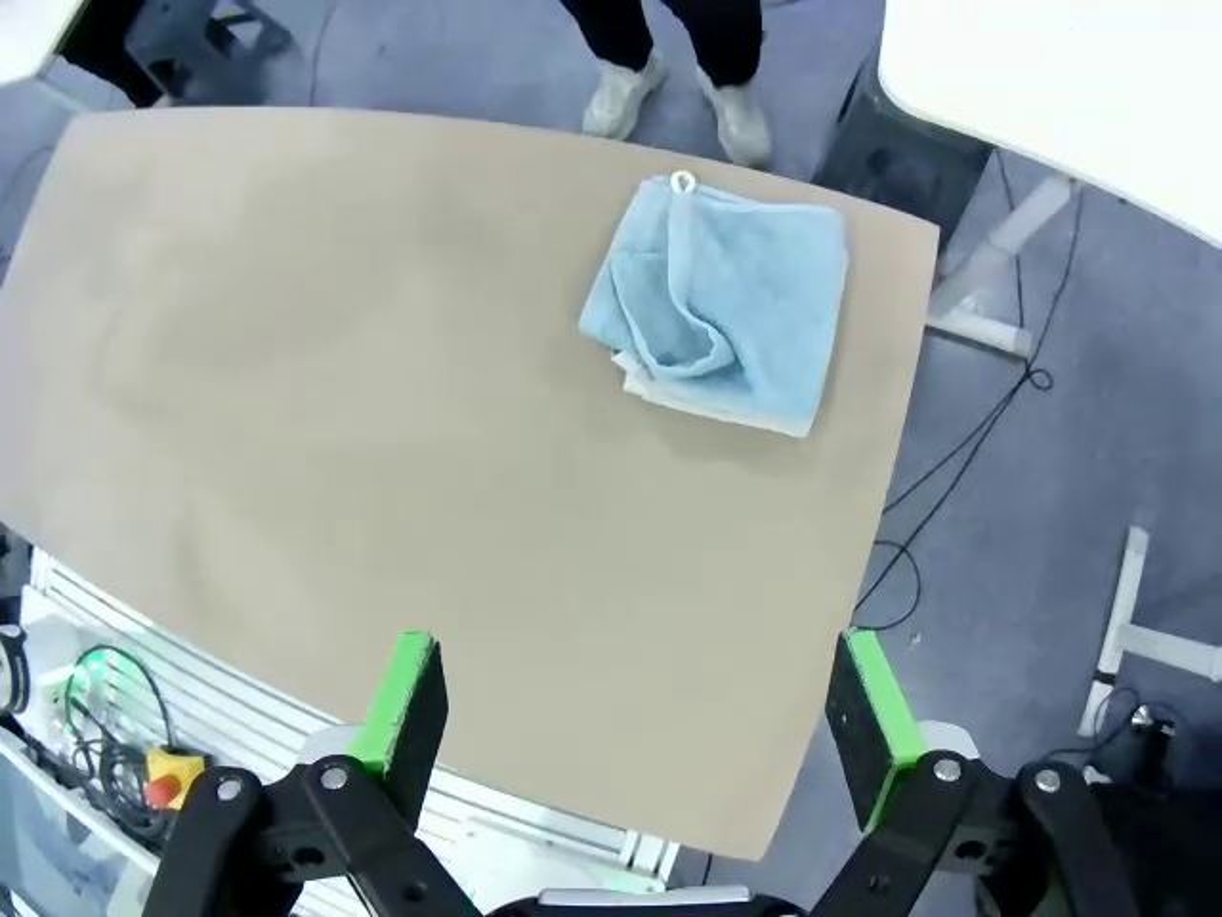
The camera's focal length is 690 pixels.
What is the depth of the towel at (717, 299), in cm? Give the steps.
Real span ≈ 20.4 cm
Opposite edges: (599, 270), (835, 329)
Span in the image = √((835 - 599)² + (329 - 270)²) = 243 px
Depth = focal length × real span / span in the image = 690 × 20.4 / 243 = 57.9 cm
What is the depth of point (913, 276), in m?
0.57
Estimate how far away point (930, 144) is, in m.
1.04
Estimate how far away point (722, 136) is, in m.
1.45
